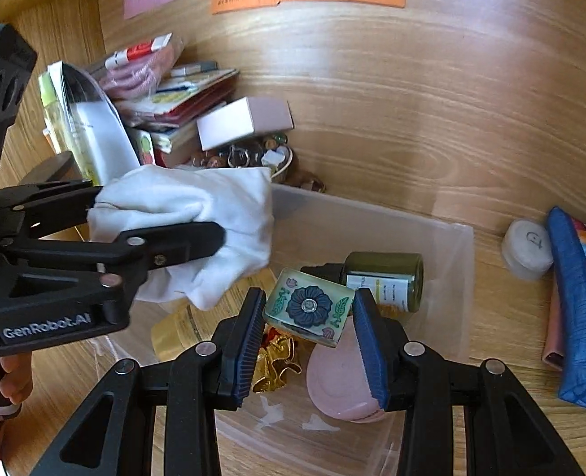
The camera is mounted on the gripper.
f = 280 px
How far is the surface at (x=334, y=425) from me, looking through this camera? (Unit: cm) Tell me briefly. The estimated depth of the surface at (x=334, y=425) from the camera is 14.7 centimetres.
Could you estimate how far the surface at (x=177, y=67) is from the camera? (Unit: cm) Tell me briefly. The camera sees the surface at (x=177, y=67) at a depth of 24.4 centimetres.
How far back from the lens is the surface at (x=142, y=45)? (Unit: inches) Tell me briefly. The distance from the camera to the surface at (x=142, y=45) is 8.8 inches.
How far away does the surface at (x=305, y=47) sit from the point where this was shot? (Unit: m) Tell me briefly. The z-distance from the camera to the surface at (x=305, y=47) is 0.223 metres.
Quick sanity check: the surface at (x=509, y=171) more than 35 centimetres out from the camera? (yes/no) no
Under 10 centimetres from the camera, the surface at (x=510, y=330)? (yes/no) no
